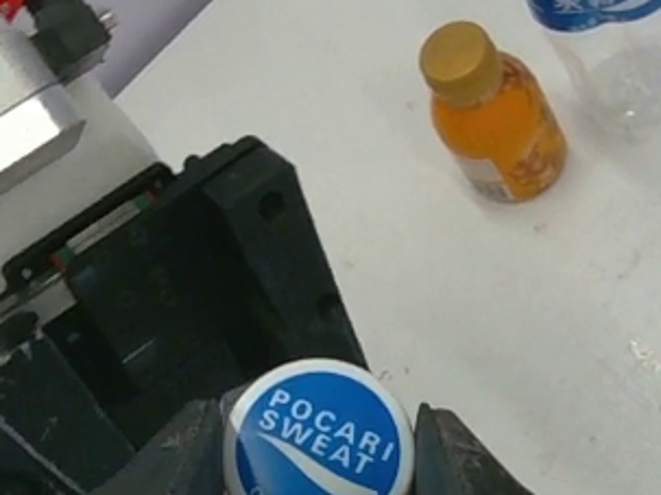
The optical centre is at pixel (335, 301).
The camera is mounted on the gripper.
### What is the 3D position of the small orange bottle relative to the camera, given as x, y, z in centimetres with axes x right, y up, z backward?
[8.7, 10.0, -51.8]

